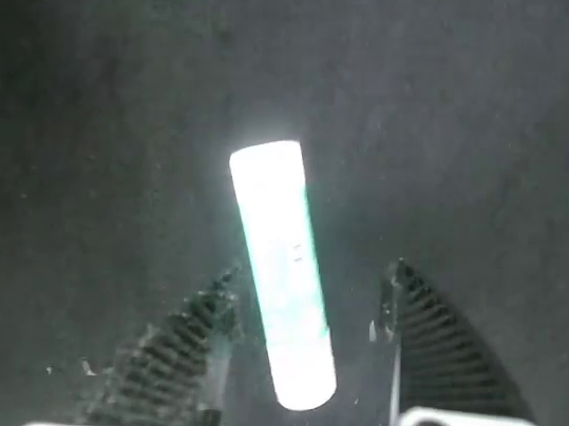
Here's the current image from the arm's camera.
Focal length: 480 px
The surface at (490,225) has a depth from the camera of 15.8 centimeters.
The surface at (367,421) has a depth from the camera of 17.5 centimeters.
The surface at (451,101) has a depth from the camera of 14.7 centimeters.
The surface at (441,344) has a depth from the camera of 9.7 centimeters.
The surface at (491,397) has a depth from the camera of 8.5 centimeters.
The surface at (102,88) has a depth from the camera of 14.2 centimeters.
